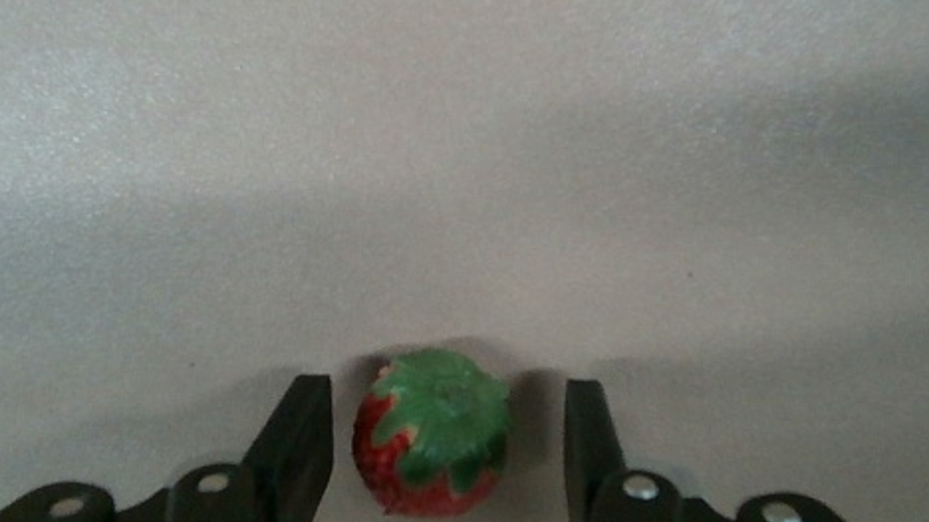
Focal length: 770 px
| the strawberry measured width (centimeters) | 2.8 |
